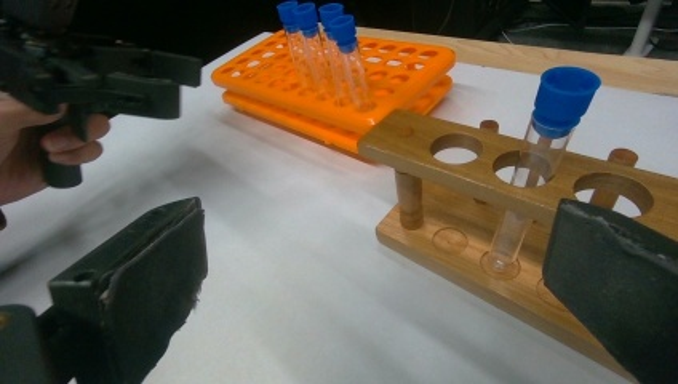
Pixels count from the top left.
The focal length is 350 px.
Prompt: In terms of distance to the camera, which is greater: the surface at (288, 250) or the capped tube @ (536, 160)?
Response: The surface at (288, 250), it's more distant.

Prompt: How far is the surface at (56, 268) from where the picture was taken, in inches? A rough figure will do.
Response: I'd say 11 in.

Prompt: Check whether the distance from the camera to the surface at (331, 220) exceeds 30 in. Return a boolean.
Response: False

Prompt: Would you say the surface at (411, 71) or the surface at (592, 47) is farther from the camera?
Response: My answer is the surface at (592, 47).

